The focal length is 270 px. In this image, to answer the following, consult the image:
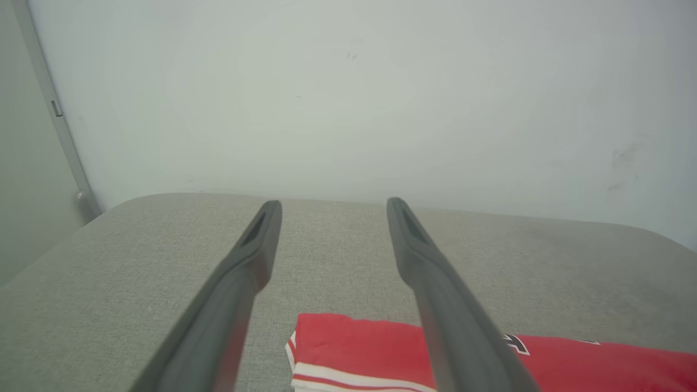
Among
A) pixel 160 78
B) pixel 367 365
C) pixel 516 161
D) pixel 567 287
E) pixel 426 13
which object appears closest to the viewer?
pixel 367 365

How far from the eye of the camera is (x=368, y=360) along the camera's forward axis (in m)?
0.224

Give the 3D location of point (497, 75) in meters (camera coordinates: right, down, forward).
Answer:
(0.327, -0.241, 0.568)

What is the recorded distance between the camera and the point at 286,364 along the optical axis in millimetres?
227

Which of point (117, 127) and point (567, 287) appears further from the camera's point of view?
point (117, 127)

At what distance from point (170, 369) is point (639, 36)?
2.951 ft

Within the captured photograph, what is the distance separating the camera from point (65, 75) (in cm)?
56.8

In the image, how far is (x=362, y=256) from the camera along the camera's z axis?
1.172 ft

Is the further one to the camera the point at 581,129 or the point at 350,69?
the point at 581,129

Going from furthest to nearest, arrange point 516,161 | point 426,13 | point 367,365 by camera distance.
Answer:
point 516,161, point 426,13, point 367,365

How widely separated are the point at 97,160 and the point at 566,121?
116.5 centimetres

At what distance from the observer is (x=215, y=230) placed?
1.274 feet

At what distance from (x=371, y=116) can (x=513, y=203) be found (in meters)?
0.460

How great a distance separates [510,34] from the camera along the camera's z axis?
1.746ft

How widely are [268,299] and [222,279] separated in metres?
0.244

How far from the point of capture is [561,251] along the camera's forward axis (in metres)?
0.408

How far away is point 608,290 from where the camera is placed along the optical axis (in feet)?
1.096

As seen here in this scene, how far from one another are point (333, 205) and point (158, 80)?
480 millimetres

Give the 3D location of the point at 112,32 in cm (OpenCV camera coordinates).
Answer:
(-48.7, -32.1, 53.1)

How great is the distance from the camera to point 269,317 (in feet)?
0.873

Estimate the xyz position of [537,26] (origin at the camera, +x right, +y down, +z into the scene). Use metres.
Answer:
(0.391, -0.327, 0.527)

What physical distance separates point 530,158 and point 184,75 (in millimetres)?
832

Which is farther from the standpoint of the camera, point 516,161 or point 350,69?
point 516,161
